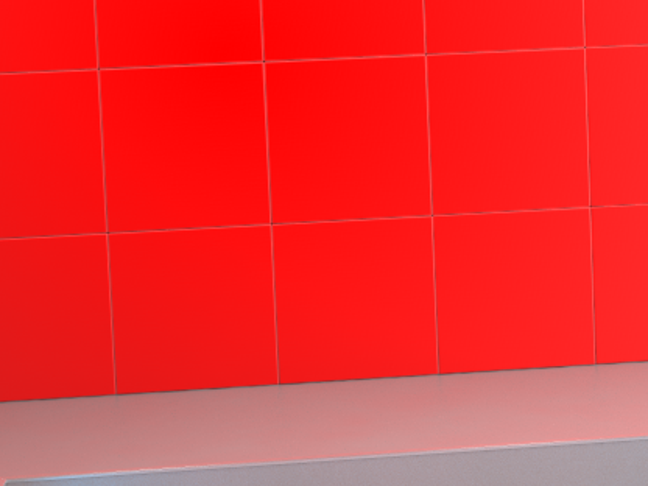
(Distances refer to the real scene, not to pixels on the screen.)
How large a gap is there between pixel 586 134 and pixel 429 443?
121 centimetres

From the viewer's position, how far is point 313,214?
14.0 ft

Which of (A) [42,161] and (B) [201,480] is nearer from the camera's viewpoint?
(B) [201,480]

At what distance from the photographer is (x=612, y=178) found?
431cm

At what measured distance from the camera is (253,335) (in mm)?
4301

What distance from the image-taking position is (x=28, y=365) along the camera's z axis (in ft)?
14.0

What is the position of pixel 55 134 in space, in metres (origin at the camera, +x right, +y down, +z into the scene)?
(-0.81, -0.33, 4.18)

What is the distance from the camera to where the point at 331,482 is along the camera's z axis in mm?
3553

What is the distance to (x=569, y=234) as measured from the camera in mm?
4327

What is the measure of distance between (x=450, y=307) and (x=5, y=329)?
137 cm

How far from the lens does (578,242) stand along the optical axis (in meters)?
4.33

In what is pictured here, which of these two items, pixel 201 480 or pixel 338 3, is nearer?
pixel 201 480

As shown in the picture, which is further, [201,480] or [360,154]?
[360,154]

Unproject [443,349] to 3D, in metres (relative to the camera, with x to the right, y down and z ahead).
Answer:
(0.37, 0.33, 4.35)

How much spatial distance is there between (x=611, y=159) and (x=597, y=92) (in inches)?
8.5

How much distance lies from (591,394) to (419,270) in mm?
653

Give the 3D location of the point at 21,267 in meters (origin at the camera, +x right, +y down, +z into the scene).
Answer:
(-0.92, 0.07, 4.22)

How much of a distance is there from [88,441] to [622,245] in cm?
175

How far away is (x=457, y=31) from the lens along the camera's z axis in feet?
13.8

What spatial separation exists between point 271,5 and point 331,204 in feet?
2.09

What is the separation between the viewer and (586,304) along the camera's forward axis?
172 inches
